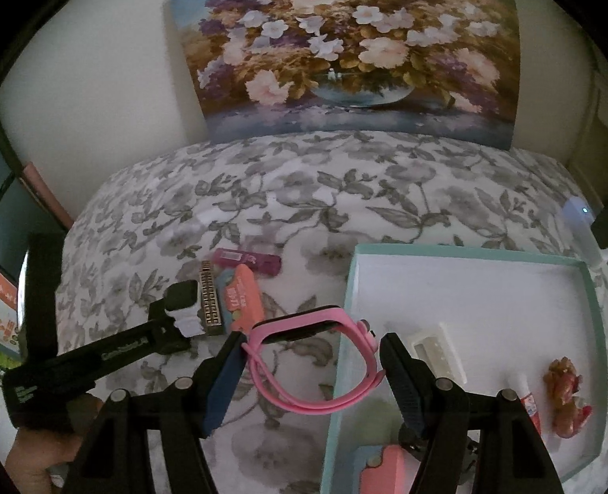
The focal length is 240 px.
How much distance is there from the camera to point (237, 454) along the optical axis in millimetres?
140

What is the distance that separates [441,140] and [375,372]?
1.271 ft

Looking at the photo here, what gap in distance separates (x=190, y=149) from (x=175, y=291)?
420mm

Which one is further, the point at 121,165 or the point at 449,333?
the point at 121,165

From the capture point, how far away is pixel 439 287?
19.2 cm

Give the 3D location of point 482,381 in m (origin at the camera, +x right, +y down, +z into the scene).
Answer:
(0.146, 0.105, 0.134)

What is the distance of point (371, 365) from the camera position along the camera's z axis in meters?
0.107

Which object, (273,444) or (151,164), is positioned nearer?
(273,444)

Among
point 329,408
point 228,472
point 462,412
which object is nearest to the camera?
point 462,412

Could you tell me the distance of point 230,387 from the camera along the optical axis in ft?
0.278

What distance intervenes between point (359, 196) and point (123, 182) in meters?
0.615

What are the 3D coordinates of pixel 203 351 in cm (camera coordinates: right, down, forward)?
(-9.7, 9.8, 20.3)

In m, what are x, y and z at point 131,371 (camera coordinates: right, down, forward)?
(-0.200, 0.136, 0.199)

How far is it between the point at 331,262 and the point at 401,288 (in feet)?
0.236

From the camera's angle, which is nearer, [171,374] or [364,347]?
[364,347]

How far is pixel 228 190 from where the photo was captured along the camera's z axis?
0.344m

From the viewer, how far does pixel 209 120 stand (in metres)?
0.428

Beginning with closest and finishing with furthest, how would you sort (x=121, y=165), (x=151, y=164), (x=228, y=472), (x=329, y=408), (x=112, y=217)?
1. (x=329, y=408)
2. (x=228, y=472)
3. (x=112, y=217)
4. (x=151, y=164)
5. (x=121, y=165)

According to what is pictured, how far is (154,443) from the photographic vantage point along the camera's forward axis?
0.482 ft

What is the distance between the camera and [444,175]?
11.11 inches

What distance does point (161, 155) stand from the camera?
528mm

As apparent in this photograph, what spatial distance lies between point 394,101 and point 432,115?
67 millimetres

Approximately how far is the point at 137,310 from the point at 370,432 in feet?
0.952
